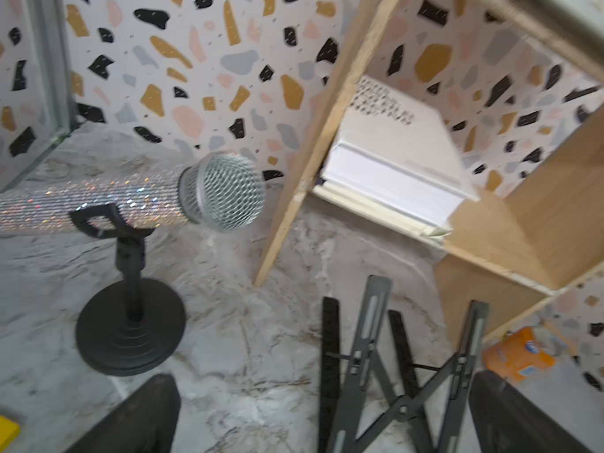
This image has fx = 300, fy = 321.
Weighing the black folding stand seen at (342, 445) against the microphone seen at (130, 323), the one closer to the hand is the black folding stand.
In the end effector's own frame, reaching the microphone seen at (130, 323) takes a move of 0.226 m left, 0.166 m down and 0.193 m forward.
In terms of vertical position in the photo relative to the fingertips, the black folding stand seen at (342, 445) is further down.
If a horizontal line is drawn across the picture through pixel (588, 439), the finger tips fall above it.
